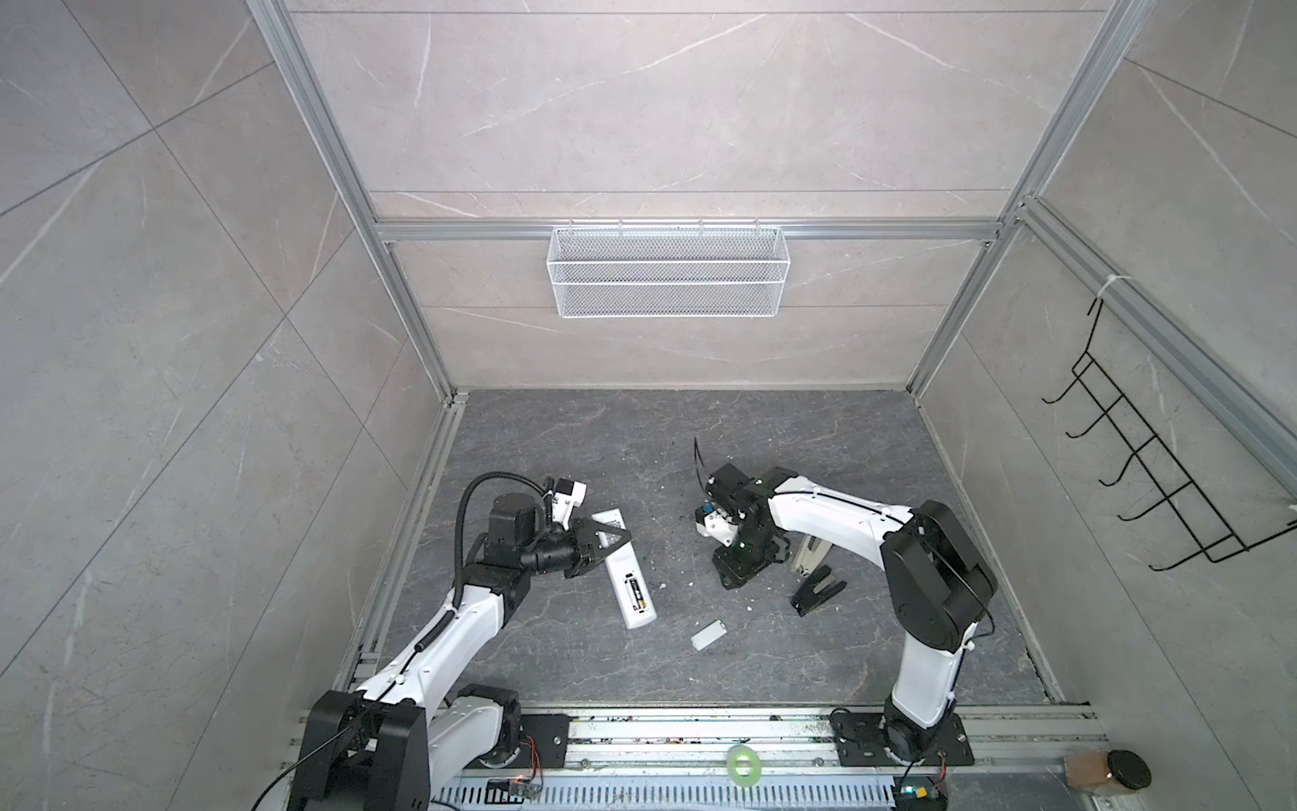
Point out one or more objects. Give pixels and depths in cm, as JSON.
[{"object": "white battery cover", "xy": [706, 636], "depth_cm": 85.2}, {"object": "green tape roll", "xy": [743, 750], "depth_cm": 74.8}, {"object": "amber jar black lid", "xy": [1102, 773], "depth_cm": 66.7}, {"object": "white wire mesh basket", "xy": [638, 280], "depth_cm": 95.2}, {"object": "black wire hook rack", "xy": [1180, 496], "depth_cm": 64.5}]
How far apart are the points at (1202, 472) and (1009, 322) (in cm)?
42.2
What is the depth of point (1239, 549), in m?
0.57
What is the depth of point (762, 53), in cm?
73.0
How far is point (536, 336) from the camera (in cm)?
115.1
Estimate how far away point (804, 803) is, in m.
0.70
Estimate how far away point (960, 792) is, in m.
0.71
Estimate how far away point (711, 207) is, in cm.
91.9
